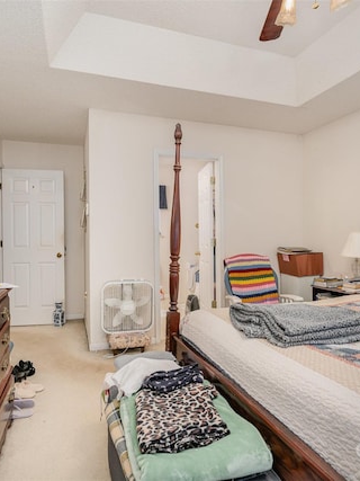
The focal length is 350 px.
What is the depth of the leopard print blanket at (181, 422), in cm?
125.7
